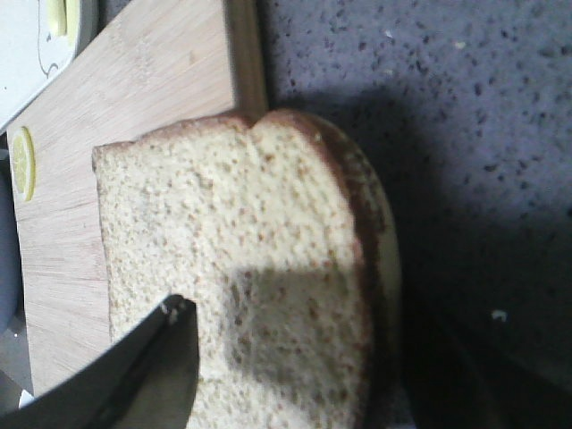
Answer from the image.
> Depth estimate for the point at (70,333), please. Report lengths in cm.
29.8 cm.
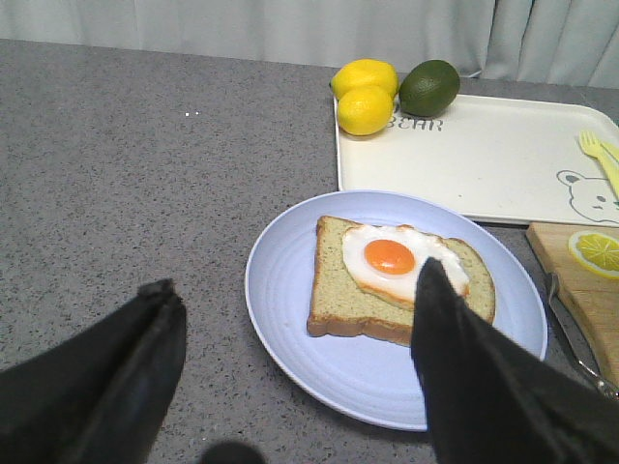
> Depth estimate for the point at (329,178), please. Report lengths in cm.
51.2 cm.
